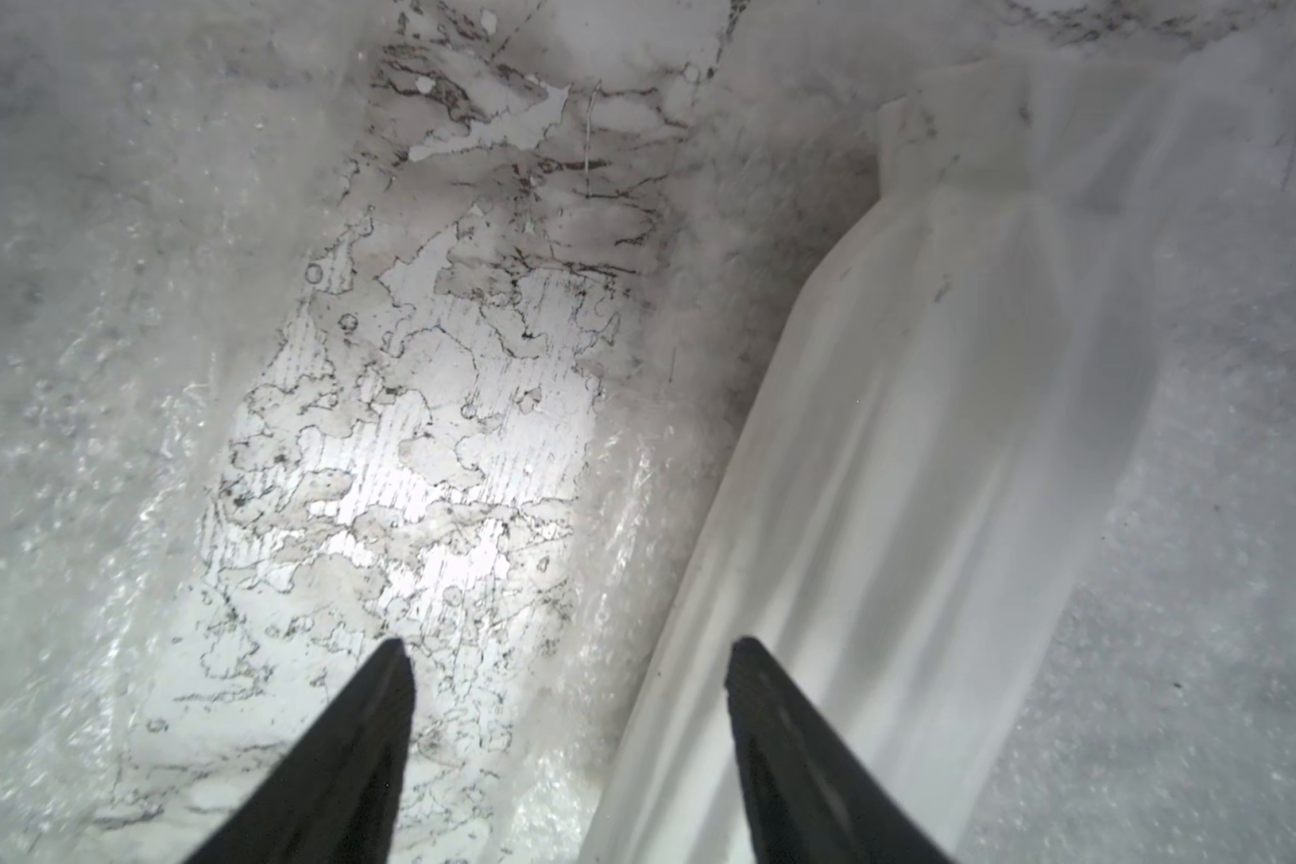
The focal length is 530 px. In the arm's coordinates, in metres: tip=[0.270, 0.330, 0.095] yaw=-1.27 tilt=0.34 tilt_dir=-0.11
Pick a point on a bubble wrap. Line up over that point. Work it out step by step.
Bubble wrap: pixel (621, 521)
Where the gripper would land: (541, 497)
Offset right in the image ~ 0.028 m
Offset up in the image ~ -0.010 m
Image right, in the arm's axes = (cos(yaw), sin(yaw)) = (cos(-1.27), sin(-1.27)) = (0.296, -0.955)
Image up, in the arm's axes = (-sin(yaw), cos(yaw)) = (0.955, 0.296)
Move = offset right * image right + offset up * image up = 0.028 * (0.296, -0.955) + (-0.010) * (0.955, 0.296) = (-0.001, -0.030) m
Target = tip + move = (0.270, 0.330) + (-0.001, -0.030) = (0.269, 0.300) m
Distance to move = sqrt((-0.001)**2 + (-0.030)**2) = 0.030 m
Lined up already (within 0.02 m)? 0.030 >= 0.02, so no
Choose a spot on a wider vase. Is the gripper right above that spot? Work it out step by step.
Wider vase: pixel (903, 447)
Where the gripper would land: (541, 497)
Offset right in the image ~ 0.075 m
Offset up in the image ~ 0.032 m
Image right, in the arm's axes = (cos(yaw), sin(yaw)) = (cos(-1.27), sin(-1.27)) = (0.296, -0.955)
Image up, in the arm's axes = (-sin(yaw), cos(yaw)) = (0.955, 0.296)
Move = offset right * image right + offset up * image up = 0.075 * (0.296, -0.955) + 0.032 * (0.955, 0.296) = (0.053, -0.062) m
Target = tip + move = (0.270, 0.330) + (0.053, -0.062) = (0.323, 0.268) m
Distance to move = sqrt(0.053**2 + (-0.062)**2) = 0.082 m
Lined up (within 0.02 m)? 0.082 >= 0.02, so no
